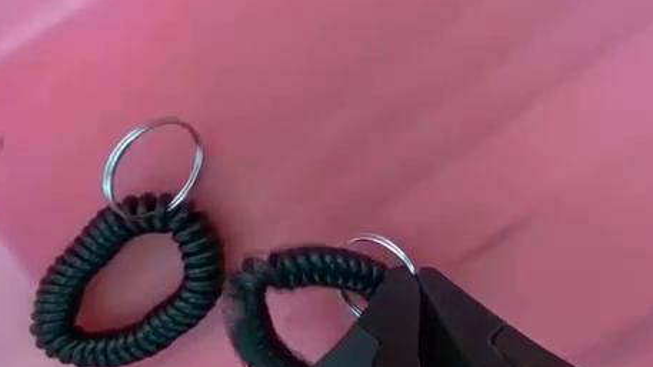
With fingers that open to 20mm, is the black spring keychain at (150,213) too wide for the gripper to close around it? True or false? True.
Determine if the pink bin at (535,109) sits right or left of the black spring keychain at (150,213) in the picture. Right.
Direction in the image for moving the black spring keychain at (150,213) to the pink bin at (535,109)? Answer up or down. Up.
